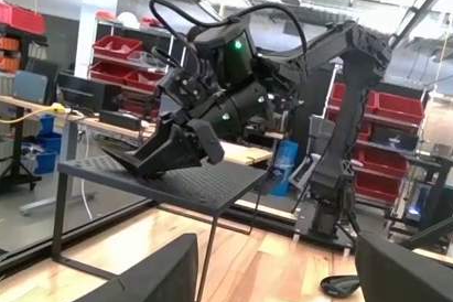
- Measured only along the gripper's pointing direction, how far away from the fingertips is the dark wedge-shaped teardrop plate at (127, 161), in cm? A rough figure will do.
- 36 centimeters
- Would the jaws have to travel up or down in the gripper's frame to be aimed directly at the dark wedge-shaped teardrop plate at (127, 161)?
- Down
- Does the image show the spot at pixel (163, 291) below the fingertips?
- Yep
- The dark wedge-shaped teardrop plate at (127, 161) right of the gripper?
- Nope
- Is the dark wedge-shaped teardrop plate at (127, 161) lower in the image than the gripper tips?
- Nope
